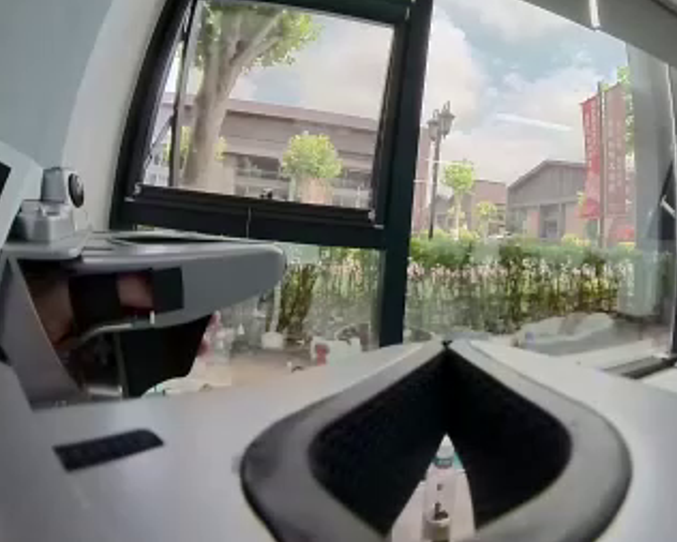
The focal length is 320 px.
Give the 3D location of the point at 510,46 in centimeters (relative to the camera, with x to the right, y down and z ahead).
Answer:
(65.4, -89.7, 95.2)

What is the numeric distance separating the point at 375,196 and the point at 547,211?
2.475 feet

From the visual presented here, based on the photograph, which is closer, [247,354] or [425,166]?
[425,166]

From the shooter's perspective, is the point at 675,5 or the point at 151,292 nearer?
the point at 151,292

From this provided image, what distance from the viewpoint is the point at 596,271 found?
1226mm

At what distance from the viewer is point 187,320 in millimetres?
153

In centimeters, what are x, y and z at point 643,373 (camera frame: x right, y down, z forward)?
(143.9, 63.4, 117.5)

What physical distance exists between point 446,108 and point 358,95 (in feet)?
1.082

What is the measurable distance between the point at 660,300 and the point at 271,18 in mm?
2431

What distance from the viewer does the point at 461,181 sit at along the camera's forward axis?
1092mm

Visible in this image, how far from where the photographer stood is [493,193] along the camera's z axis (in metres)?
1.110

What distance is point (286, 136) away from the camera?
1.093 m

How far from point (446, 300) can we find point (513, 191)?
0.511 m

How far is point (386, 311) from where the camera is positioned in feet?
3.415

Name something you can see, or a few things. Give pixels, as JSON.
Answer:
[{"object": "bottle", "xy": [438, 493]}]

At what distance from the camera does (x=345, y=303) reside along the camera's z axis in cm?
126.3

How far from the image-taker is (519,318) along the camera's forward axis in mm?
1252
